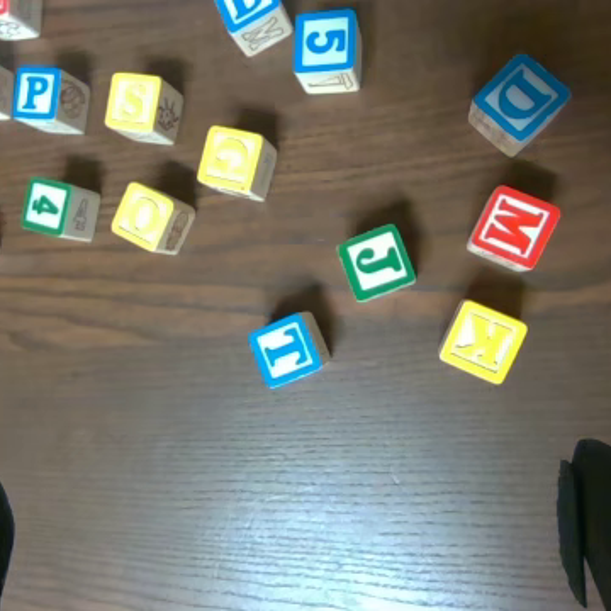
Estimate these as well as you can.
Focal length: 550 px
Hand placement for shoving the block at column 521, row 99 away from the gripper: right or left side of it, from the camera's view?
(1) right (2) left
2
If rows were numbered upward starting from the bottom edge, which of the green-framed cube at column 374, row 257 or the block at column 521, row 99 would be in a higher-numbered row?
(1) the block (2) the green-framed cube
1
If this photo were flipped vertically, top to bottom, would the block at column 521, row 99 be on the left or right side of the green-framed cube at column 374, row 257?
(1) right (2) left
1
